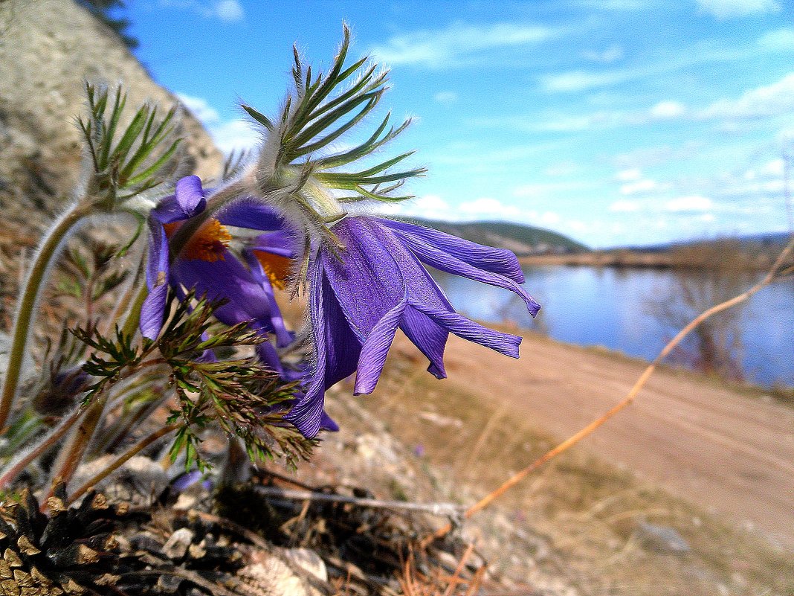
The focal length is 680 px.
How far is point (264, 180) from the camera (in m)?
0.13
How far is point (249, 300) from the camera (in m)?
0.15
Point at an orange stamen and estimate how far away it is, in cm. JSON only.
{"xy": [204, 241], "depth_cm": 14.8}
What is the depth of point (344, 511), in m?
0.21
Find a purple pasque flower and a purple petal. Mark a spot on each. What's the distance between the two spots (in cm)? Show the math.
Purple pasque flower: pixel (392, 302), depth ≈ 12.8 cm
Purple petal: pixel (327, 352), depth ≈ 12.7 cm
Difference in the image plane ≈ 1.5 cm
Depth difference = 12.8 - 12.7 = 0.1 cm
Total distance = √(difference in the image plane² + depth difference²) = √(1.5² + 0.1²) = 1.5 cm
